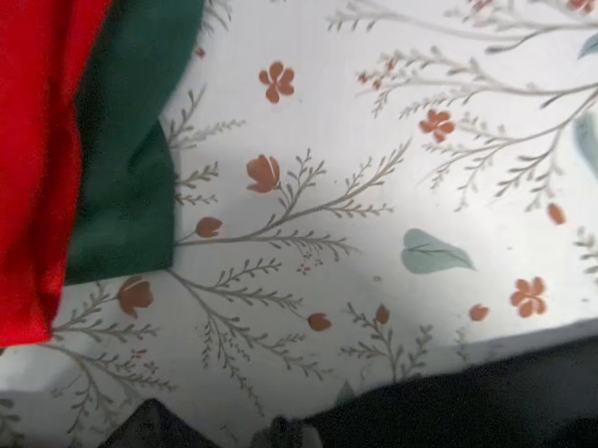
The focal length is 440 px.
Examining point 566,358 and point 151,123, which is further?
point 566,358

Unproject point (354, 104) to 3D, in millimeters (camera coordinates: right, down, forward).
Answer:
(24, -51, 199)

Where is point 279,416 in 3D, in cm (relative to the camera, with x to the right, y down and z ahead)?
(-0.9, 7.5, 19.0)

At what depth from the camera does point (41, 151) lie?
0.448 feet

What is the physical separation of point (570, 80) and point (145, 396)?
23.0cm

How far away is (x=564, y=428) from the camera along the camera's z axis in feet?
0.625

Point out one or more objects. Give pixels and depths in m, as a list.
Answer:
- dark green t-shirt (135, 82): 0.171 m

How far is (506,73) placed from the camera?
0.668 feet

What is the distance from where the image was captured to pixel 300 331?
19.4 cm

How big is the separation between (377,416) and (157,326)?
0.098m

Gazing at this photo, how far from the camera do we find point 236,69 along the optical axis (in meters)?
0.197

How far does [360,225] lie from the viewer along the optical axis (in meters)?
0.198

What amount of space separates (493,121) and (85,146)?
17.4cm

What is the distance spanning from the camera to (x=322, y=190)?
0.647 ft

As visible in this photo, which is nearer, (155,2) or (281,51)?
(155,2)

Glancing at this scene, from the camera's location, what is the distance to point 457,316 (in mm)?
198

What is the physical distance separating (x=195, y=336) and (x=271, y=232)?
2.09 inches
